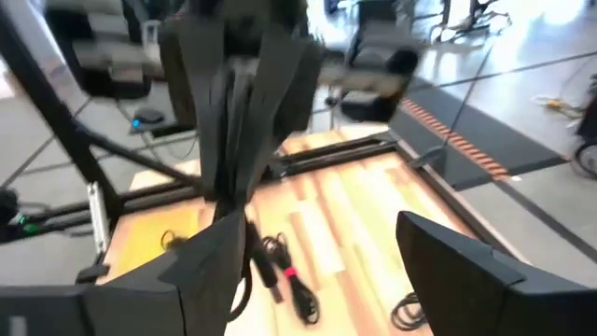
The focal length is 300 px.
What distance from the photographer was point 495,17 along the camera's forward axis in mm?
4684

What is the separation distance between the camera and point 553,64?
127.84 inches

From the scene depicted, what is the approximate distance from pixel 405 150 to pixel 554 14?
19.696 feet

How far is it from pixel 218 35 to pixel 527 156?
2520 millimetres

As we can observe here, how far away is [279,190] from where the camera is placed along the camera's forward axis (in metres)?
0.750

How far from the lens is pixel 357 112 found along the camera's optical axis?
20.2cm

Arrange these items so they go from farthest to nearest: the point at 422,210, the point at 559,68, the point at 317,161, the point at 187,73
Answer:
the point at 559,68
the point at 317,161
the point at 422,210
the point at 187,73

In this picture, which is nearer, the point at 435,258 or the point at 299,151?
the point at 435,258

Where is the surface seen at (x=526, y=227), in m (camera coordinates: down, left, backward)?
(0.302, -1.217, -1.603)

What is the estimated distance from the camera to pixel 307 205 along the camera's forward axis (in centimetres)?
69.4

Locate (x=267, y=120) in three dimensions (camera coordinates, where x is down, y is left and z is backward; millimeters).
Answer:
(-22, 13, -135)

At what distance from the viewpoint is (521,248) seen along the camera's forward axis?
150.0 centimetres

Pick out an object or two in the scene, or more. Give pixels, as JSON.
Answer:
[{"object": "black USB-C cable", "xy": [247, 287]}]

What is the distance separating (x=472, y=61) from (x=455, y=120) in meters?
1.625

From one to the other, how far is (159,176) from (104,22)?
753mm

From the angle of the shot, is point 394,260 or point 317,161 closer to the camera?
point 394,260

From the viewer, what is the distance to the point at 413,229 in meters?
0.094

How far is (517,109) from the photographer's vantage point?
2.607 metres
